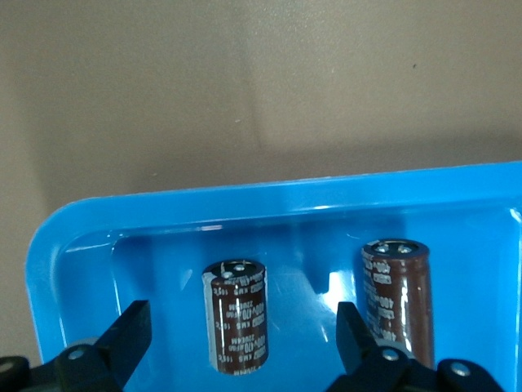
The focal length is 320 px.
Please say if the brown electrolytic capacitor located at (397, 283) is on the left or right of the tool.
Right.

